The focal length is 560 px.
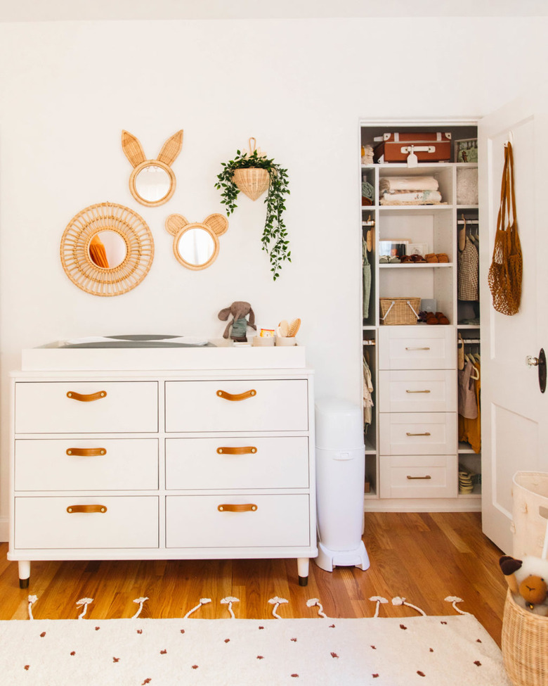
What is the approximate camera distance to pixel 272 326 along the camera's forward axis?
287cm

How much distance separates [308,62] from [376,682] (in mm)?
2699

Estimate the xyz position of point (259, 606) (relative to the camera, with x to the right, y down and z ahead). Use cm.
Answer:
(-6, 101, 214)

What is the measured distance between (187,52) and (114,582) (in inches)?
99.3

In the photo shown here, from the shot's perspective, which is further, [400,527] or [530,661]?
[400,527]

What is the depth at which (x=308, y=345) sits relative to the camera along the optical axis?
2.89m

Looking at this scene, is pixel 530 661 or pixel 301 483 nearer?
pixel 530 661

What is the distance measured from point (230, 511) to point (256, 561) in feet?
1.43

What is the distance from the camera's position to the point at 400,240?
11.5 feet

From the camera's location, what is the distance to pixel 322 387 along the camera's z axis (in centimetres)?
291

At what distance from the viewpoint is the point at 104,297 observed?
283 cm

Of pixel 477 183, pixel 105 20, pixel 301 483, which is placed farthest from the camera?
pixel 477 183

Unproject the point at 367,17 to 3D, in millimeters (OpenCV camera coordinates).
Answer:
(468, -1636, 2797)

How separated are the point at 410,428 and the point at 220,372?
1.40 meters

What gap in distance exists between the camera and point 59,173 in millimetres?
2801

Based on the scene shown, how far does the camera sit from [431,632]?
1935mm

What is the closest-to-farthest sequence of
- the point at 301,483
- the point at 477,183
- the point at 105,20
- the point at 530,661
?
the point at 530,661
the point at 301,483
the point at 105,20
the point at 477,183

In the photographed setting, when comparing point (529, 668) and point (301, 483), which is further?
point (301, 483)

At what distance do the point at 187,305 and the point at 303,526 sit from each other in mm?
1233

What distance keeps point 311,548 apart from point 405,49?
2446 millimetres

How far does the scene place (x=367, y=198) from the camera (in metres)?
3.25

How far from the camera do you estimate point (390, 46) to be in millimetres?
2822

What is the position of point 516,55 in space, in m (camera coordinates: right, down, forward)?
(1.24, -1.46, 2.83)
